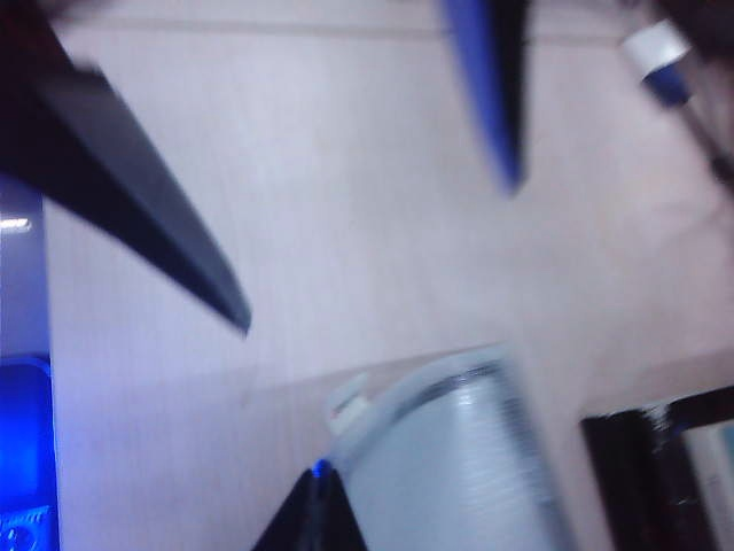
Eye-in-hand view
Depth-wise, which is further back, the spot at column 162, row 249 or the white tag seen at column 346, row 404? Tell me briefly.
The white tag seen at column 346, row 404, I'd say.
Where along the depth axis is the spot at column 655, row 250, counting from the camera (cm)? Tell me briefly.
Roughly 43.2 cm.
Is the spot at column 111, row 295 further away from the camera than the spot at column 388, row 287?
no
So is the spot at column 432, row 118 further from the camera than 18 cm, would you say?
yes
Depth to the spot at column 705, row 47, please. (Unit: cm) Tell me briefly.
50.0 cm from the camera.
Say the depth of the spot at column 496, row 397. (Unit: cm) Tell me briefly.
Depth: 35.2 cm.
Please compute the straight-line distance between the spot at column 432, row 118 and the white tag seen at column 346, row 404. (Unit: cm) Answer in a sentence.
It comes to 23.1 cm.
